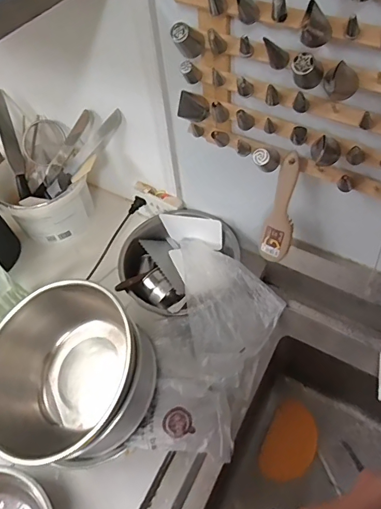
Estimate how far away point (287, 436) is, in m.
0.86
